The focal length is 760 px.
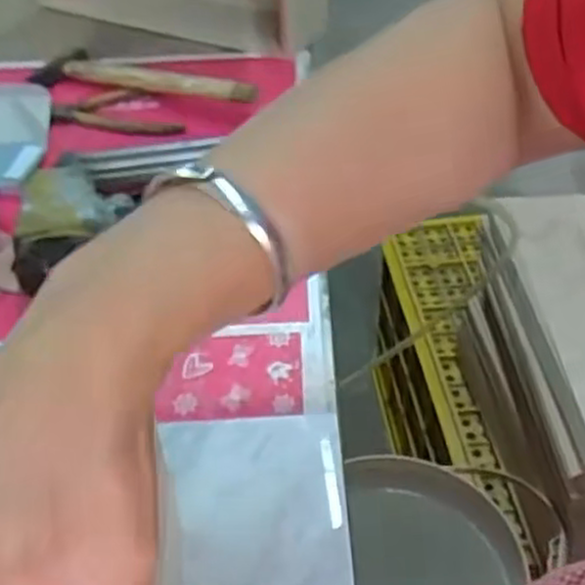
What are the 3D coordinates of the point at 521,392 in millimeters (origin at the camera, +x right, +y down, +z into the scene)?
(236, 103, 767)

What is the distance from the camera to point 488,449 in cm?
89.5

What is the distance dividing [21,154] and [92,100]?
119mm

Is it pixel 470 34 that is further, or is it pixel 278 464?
pixel 278 464

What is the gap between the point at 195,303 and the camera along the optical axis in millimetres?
251

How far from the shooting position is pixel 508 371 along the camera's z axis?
0.79 metres

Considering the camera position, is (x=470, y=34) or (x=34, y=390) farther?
(x=470, y=34)

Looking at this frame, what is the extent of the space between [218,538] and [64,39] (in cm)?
71.0

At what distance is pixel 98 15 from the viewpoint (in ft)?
3.01

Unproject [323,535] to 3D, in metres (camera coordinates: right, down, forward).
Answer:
(0.016, 0.126, 0.392)

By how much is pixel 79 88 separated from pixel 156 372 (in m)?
0.61

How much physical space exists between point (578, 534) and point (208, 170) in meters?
0.54

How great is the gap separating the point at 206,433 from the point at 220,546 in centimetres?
7.2

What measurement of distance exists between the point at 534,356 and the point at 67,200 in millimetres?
459

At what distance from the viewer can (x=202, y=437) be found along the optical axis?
440 mm

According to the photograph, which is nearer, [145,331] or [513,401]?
[145,331]

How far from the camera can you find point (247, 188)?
0.871 ft

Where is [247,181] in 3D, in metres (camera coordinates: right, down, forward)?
(-0.015, -0.038, 0.265)

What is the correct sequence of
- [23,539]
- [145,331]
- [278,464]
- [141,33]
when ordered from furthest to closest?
[141,33] > [278,464] > [145,331] > [23,539]

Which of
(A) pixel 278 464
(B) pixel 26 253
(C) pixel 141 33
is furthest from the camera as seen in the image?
(C) pixel 141 33

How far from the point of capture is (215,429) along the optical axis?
17.54 inches

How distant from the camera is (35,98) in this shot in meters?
0.71

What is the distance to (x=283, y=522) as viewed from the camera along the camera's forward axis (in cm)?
40.2
